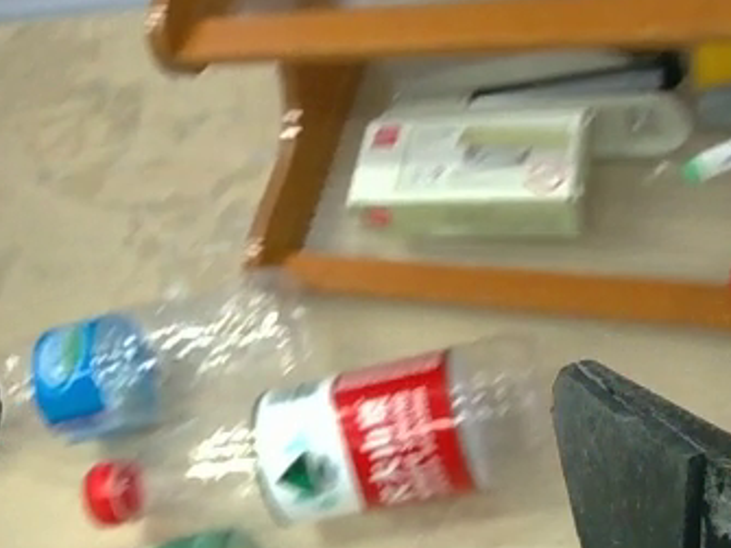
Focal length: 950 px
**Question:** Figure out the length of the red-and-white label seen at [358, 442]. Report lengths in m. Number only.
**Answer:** 0.089

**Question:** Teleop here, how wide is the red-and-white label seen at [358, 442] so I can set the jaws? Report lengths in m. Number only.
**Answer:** 0.059

